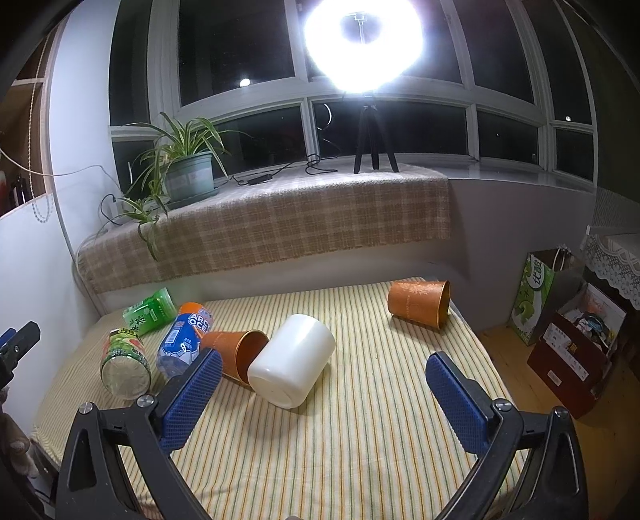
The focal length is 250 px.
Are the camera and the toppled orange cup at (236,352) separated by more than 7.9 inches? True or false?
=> True
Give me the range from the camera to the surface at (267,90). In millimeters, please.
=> 877
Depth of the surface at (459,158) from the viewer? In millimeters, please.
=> 1086
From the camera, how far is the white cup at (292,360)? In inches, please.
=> 9.7
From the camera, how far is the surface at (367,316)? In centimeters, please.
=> 39.5
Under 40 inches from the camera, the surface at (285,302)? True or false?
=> True
